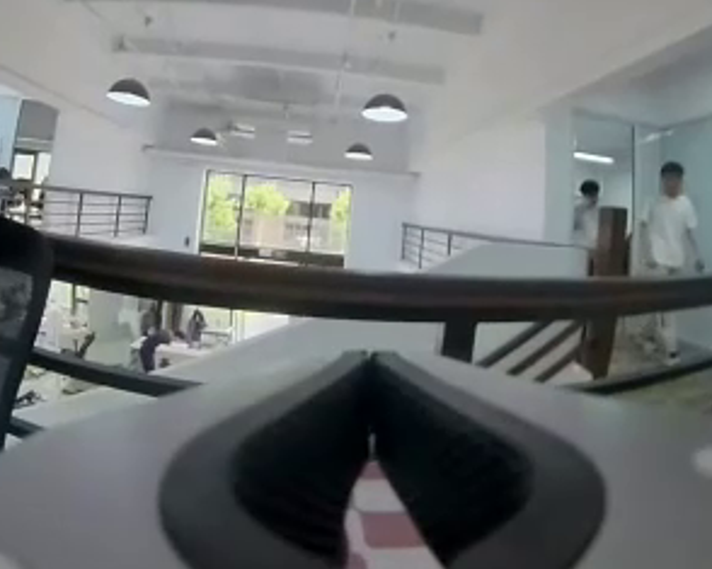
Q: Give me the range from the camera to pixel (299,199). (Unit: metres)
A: Roughly 5.732 metres.
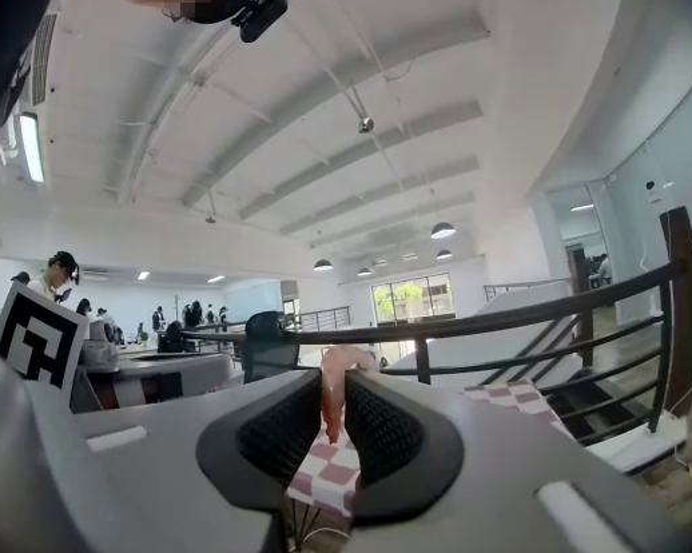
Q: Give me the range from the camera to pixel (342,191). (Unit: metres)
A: Roughly 4.428 metres.
